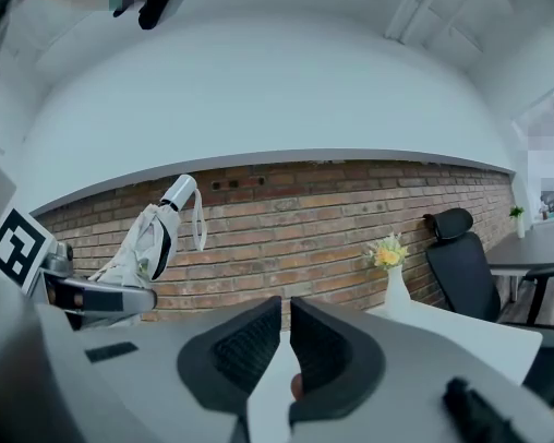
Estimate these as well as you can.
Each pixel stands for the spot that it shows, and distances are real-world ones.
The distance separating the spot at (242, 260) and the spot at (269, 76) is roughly 33.3 in.
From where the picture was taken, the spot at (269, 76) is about 24.9 in away.
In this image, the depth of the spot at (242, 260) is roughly 25.2 in.
